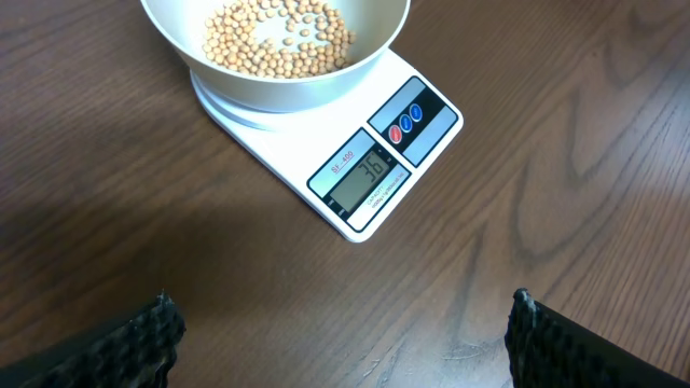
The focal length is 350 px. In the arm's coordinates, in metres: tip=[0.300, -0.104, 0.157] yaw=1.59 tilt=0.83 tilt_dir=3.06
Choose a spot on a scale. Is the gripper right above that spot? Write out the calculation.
Scale: pixel (350, 150)
Spot straight below the gripper: (318, 325)
Gap right in the image ~ 0.018 m
Gap up in the image ~ 0.129 m
Image right, in the arm's axes = (cos(yaw), sin(yaw)) = (cos(1.59), sin(1.59)) = (-0.019, 1.000)
Image up, in the arm's axes = (-sin(yaw), cos(yaw)) = (-1.000, -0.019)
Move = gap right * image right + gap up * image up = 0.018 * (-0.019, 1.000) + 0.129 * (-1.000, -0.019) = (-0.129, 0.016) m
Target = tip + move = (0.300, -0.104) + (-0.129, 0.016) = (0.171, -0.088) m
Distance to move = sqrt((-0.129)**2 + 0.016**2) = 0.130 m
Lined up (within 0.02 m)? 0.130 >= 0.02, so no
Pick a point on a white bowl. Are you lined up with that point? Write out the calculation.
White bowl: pixel (374, 17)
Spot straight below the gripper: (318, 325)
Gap right in the image ~ 0.028 m
Gap up in the image ~ 0.212 m
Image right, in the arm's axes = (cos(yaw), sin(yaw)) = (cos(1.59), sin(1.59)) = (-0.019, 1.000)
Image up, in the arm's axes = (-sin(yaw), cos(yaw)) = (-1.000, -0.019)
Move = gap right * image right + gap up * image up = 0.028 * (-0.019, 1.000) + 0.212 * (-1.000, -0.019) = (-0.213, 0.024) m
Target = tip + move = (0.300, -0.104) + (-0.213, 0.024) = (0.087, -0.080) m
Distance to move = sqrt((-0.213)**2 + 0.024**2) = 0.214 m
Lined up (within 0.02 m)? 0.214 >= 0.02, so no
